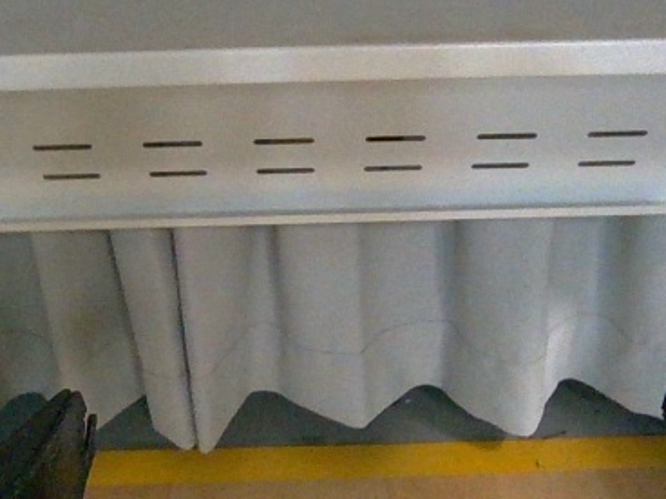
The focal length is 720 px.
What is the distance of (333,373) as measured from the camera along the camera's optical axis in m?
0.727

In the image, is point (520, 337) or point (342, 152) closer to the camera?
point (342, 152)

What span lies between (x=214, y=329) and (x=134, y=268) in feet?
0.318

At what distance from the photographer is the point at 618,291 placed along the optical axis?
0.792 meters

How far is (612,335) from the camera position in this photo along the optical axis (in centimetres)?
75.1

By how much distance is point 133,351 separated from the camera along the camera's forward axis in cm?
75.0

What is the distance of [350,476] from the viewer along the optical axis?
80.3 cm

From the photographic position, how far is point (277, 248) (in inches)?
27.75

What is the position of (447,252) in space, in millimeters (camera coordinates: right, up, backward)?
(122, -3, -784)

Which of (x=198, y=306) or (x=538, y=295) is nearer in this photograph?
(x=198, y=306)

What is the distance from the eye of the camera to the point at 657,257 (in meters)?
0.757

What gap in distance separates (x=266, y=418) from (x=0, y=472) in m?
0.773

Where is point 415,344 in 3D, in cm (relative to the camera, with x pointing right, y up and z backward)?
(8.4, -9.8, -75.5)

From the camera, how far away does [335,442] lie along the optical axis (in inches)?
32.89

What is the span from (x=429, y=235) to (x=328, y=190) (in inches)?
7.74

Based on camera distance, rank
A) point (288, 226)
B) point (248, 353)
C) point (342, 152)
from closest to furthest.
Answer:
point (342, 152)
point (288, 226)
point (248, 353)

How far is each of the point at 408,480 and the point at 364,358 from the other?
0.525 feet

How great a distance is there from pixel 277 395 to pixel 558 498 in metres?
0.320

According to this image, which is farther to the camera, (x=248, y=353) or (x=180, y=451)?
(x=180, y=451)

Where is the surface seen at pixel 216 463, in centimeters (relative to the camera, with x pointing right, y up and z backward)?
(-13.3, -24.3, -81.4)

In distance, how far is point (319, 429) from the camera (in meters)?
0.842

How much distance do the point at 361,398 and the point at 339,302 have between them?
3.84 inches

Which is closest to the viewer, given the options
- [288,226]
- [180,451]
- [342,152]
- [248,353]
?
[342,152]
